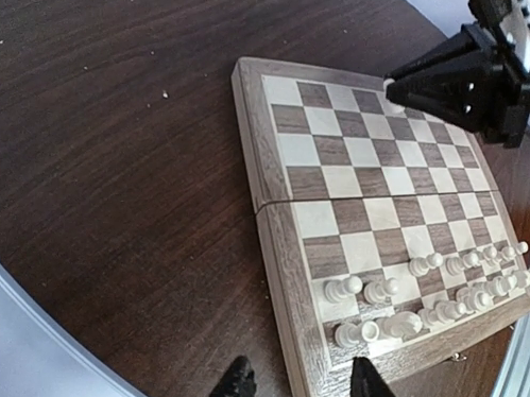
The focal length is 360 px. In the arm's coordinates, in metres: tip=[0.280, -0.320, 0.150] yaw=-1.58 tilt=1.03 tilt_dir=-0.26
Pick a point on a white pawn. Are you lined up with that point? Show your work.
White pawn: pixel (338, 289)
Spot straight below the gripper: (219, 376)
Gap right in the image ≈ 0.065 m
Gap up in the image ≈ 0.058 m
Image right, in the arm's axes = (cos(yaw), sin(yaw)) = (cos(-1.58), sin(-1.58)) = (-0.009, -1.000)
Image up, in the arm's axes = (-sin(yaw), cos(yaw)) = (1.000, -0.009)
Move = gap right × image right + gap up × image up = 0.065 × (-0.009, -1.000) + 0.058 × (1.000, -0.009) = (0.057, -0.066) m
New position = tip + move = (0.280, -0.320) + (0.057, -0.066) = (0.337, -0.386) m
Length of the move = √(0.057² + (-0.066)²) = 0.087 m
Lined up (within 0.02 m)? 0.087 ≥ 0.02, so no
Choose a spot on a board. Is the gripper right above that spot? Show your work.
Board: pixel (364, 187)
Spot straight below the gripper: (219, 376)
Gap right in the image ≈ 0.100 m
Gap up in the image ≈ 0.149 m
Image right, in the arm's axes = (cos(yaw), sin(yaw)) = (cos(-1.58), sin(-1.58)) = (-0.009, -1.000)
Image up, in the arm's axes = (-sin(yaw), cos(yaw)) = (1.000, -0.009)
Move = gap right × image right + gap up × image up = 0.100 × (-0.009, -1.000) + 0.149 × (1.000, -0.009) = (0.148, -0.101) m
New position = tip + move = (0.280, -0.320) + (0.148, -0.101) = (0.428, -0.421) m
Length of the move = √(0.148² + (-0.101)²) = 0.179 m
Lined up (within 0.02 m)? 0.179 ≥ 0.02, so no
